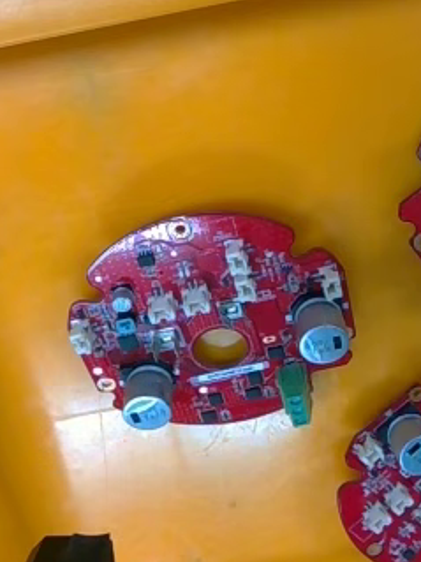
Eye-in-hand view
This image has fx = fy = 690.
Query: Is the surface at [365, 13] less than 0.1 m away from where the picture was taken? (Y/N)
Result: N
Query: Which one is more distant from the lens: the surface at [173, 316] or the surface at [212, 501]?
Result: The surface at [212, 501]
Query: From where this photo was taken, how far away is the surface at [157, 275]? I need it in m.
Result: Approx. 0.219 m
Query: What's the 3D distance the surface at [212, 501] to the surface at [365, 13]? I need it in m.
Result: Approx. 0.191 m
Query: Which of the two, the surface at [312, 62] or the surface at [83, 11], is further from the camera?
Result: The surface at [312, 62]
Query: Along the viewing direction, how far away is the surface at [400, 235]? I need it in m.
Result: Approx. 0.223 m
